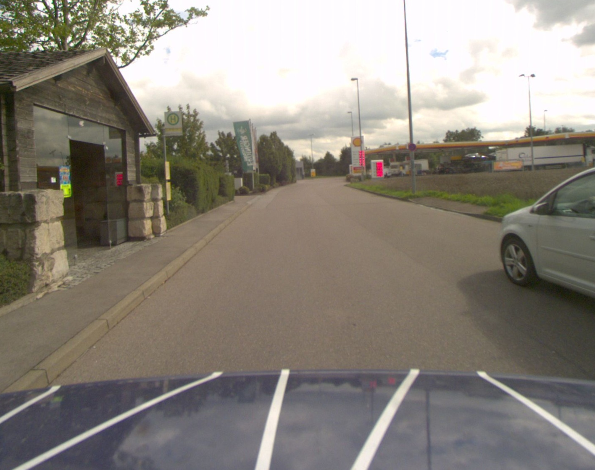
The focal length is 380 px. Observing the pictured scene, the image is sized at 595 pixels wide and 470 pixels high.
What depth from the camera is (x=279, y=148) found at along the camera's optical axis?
1930 inches

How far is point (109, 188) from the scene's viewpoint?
9.03 m

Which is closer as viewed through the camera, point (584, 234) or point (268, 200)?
point (584, 234)

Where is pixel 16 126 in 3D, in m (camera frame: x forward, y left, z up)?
(4.89, 3.79, 1.45)

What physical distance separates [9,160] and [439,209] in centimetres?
1479

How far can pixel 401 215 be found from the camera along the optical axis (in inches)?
579

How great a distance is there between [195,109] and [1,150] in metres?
27.6

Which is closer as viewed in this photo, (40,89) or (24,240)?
(24,240)

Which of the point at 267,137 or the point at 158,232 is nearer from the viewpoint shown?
the point at 158,232

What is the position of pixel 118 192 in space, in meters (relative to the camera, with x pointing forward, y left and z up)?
(9.02, 4.30, 1.03)

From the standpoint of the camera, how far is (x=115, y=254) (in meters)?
8.03

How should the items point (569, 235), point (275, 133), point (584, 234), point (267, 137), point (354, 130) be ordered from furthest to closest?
point (354, 130) → point (275, 133) → point (267, 137) → point (569, 235) → point (584, 234)

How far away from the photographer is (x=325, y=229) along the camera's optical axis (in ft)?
37.7

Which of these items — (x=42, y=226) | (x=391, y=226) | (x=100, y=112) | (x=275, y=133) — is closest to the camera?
(x=42, y=226)

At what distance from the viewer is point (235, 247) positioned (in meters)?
9.07

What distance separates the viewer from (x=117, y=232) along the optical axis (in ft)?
27.6

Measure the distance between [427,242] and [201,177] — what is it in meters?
7.86

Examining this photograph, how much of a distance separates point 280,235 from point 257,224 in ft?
8.33

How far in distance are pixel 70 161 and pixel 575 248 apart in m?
9.37

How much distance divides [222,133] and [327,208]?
1137 inches

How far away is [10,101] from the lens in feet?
14.0

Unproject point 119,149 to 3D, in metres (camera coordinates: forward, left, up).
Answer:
(8.87, 4.28, 2.06)

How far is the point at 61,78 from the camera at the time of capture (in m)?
5.24
